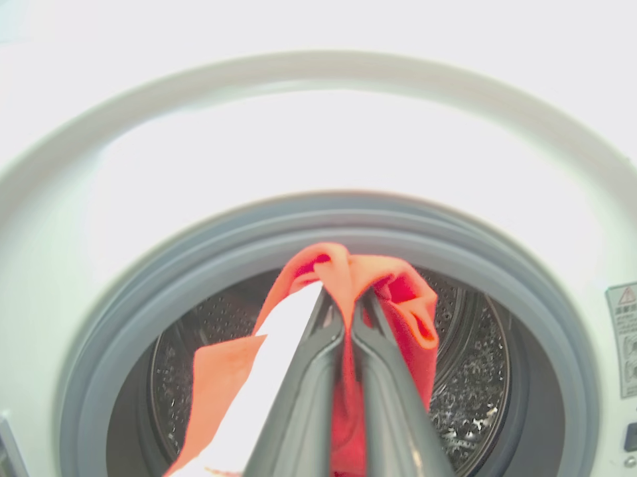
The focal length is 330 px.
<question>Roughly how much farther back than the spot at (558, 304) is the spot at (66, 446)?
A: 2cm
B: 1cm</question>
<answer>A</answer>
<question>Answer this for the image: the spot at (553, 454) closer to the camera than the spot at (570, 301)?
A: Yes
B: No</question>
<answer>B</answer>
<question>From this vantage point, how far off is the spot at (47, 449)?
A: 16cm
B: 32cm</question>
<answer>A</answer>
<question>What's the distance from my viewpoint to the spot at (612, 340)?
A: 72cm
B: 158cm
C: 33cm
D: 15cm</question>
<answer>D</answer>
<question>Does the spot at (582, 434) lie beyond 10cm of the camera?
A: Yes
B: No</question>
<answer>A</answer>
<question>Tell me how far it is between the spot at (570, 301) and the spot at (582, 434).
A: 6cm
B: 9cm</question>
<answer>B</answer>
